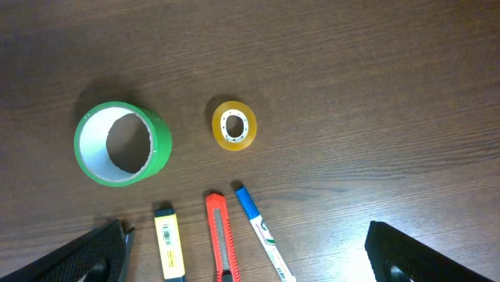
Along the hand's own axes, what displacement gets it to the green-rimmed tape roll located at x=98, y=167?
Left 16.7 centimeters, down 7.2 centimeters and forward 16.9 centimeters.
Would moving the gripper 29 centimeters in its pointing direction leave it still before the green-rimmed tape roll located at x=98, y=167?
No.
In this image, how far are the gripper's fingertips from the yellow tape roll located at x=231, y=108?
Roughly 21.2 centimeters.
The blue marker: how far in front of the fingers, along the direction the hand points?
Roughly 16.1 centimeters.
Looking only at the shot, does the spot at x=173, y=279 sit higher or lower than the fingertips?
Lower.
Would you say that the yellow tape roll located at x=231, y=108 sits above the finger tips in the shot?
Yes.
